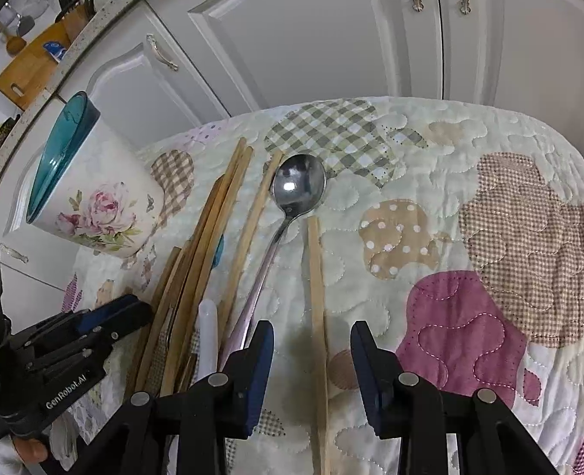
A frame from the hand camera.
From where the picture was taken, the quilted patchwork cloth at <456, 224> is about one hundred thirty-two millimetres away.
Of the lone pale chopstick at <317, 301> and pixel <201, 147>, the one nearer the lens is the lone pale chopstick at <317, 301>.
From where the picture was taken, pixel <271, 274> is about one hundred sixty-three millimetres away.
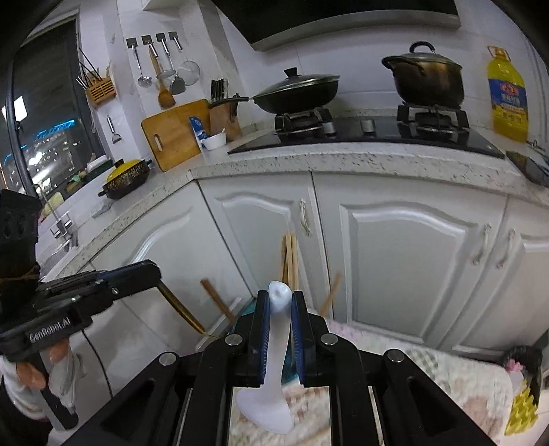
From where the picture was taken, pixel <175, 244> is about six hundred ninety-seven millimetres away.
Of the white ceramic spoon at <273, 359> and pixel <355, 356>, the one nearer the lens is pixel <355, 356>.
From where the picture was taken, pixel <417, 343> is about five hundred sixty-three millimetres away.
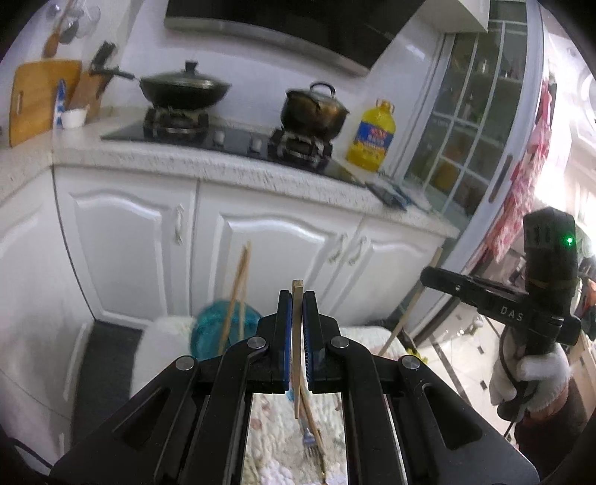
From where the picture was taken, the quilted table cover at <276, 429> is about two hundred eighty millimetres away.
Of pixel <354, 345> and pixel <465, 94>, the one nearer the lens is pixel <354, 345>.
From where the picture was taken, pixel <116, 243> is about five hundred millimetres away.
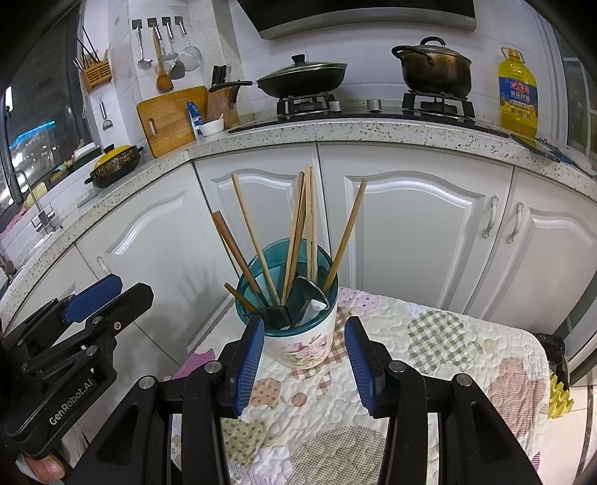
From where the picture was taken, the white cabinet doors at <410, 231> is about five hundred three millimetres away.
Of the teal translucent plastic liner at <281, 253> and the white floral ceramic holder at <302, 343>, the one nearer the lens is the white floral ceramic holder.
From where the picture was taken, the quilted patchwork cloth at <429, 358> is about two hundred seventy millimetres away.
